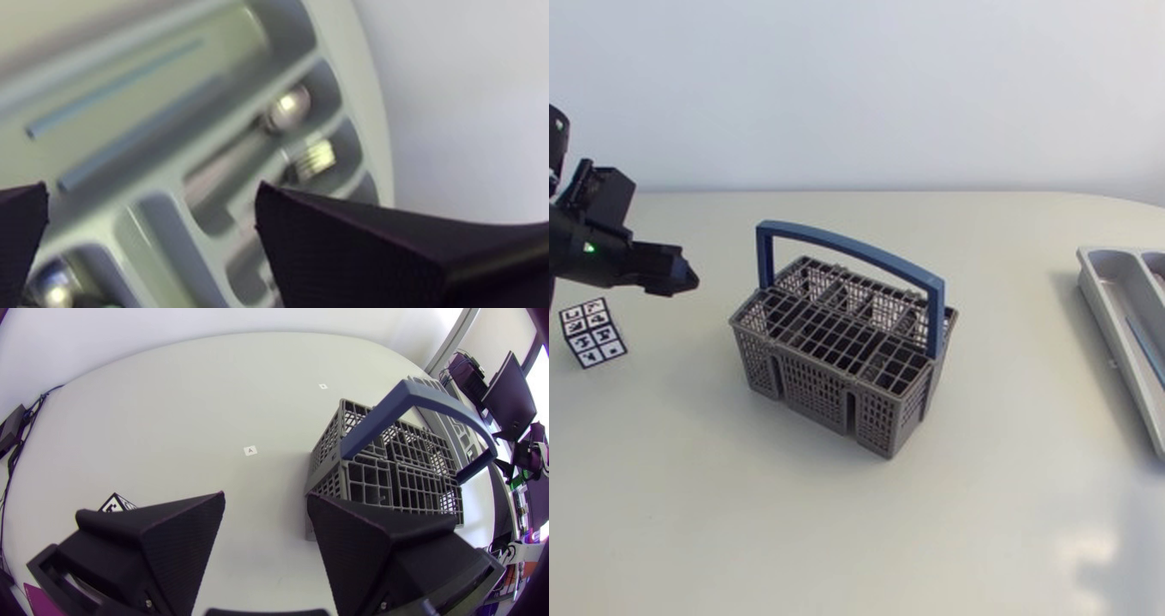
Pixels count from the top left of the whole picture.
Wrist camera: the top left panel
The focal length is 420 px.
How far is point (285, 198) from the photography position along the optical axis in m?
0.104

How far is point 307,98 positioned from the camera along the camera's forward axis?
1.361 ft

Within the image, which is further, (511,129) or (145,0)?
(511,129)

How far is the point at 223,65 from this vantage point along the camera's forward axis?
0.362 metres

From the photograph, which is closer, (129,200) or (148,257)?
(129,200)

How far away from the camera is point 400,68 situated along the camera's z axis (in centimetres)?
71.7

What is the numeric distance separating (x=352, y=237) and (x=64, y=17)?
24.8 centimetres

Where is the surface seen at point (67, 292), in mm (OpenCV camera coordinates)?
(-108, 82, 205)

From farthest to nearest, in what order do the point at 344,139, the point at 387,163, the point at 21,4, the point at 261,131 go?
1. the point at 387,163
2. the point at 344,139
3. the point at 261,131
4. the point at 21,4

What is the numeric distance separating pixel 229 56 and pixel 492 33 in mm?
482

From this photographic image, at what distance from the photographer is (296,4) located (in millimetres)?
385

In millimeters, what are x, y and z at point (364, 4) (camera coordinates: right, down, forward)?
(164, -244, 677)

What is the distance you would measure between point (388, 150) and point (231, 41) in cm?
37.5

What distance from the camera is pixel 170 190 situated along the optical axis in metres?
0.240

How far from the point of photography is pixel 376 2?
0.668m

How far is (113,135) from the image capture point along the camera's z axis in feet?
0.860

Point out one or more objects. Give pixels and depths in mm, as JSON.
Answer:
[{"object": "tray", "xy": [119, 117], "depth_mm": 268}]

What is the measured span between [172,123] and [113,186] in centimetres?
9.1
